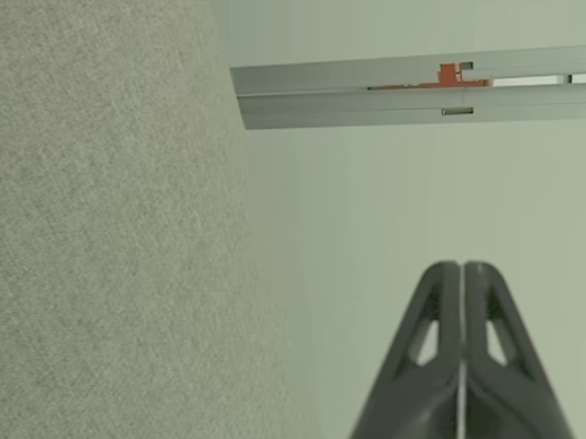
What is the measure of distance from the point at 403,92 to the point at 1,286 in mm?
545

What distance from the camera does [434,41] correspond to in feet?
2.152

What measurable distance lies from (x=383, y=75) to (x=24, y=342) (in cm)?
53.8

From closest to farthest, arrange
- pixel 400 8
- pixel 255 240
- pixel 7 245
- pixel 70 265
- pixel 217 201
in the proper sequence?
1. pixel 7 245
2. pixel 70 265
3. pixel 217 201
4. pixel 255 240
5. pixel 400 8

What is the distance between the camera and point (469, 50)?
0.652 metres

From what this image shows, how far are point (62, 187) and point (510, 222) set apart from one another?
1.941 feet

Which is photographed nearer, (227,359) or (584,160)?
(227,359)

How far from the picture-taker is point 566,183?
0.691 metres

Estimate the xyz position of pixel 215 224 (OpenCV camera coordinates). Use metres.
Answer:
(-0.038, 0.002, 0.354)

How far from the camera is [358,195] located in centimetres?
76.2

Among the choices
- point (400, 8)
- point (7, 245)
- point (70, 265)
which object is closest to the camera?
point (7, 245)

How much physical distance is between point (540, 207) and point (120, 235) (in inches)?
22.29

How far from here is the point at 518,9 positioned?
62.0cm

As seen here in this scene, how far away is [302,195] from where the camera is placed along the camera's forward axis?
0.779 m

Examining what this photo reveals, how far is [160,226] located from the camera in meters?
0.299

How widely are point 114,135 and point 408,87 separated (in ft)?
1.549

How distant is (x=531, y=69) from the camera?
64.4cm

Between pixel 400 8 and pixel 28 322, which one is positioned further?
pixel 400 8

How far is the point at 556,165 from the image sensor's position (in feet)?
2.248

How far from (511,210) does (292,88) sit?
0.933 ft

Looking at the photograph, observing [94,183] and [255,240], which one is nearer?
[94,183]

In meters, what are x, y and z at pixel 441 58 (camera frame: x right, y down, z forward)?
(0.155, -0.171, 0.663)

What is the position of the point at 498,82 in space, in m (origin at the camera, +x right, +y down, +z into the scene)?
(0.217, -0.149, 0.661)
